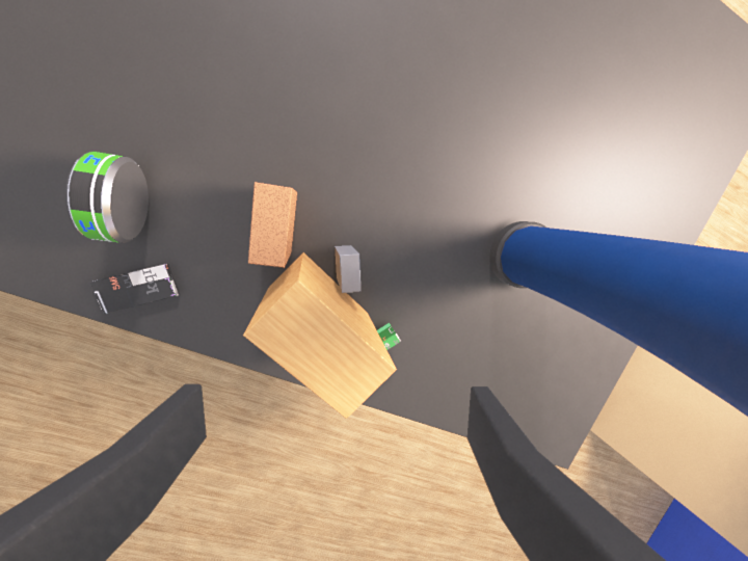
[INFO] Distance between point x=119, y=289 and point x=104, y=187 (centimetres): 13.6 centimeters
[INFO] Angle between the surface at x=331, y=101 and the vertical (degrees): 90 degrees
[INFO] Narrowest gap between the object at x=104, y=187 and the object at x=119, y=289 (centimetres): 4.0 centimeters
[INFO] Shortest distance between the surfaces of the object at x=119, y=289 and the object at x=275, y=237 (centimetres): 10.9 centimeters
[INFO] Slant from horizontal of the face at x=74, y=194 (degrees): 2 degrees
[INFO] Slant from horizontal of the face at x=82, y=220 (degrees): 30 degrees
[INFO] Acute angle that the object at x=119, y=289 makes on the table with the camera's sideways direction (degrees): 12 degrees
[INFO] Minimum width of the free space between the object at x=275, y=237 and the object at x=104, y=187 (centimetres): 12.6 centimeters
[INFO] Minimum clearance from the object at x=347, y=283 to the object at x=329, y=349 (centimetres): 0.5 centimeters
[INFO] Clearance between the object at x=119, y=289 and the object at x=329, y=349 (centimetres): 10.3 centimeters
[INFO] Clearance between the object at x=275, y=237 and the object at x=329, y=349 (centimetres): 1.1 centimeters
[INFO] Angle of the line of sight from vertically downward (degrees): 15 degrees
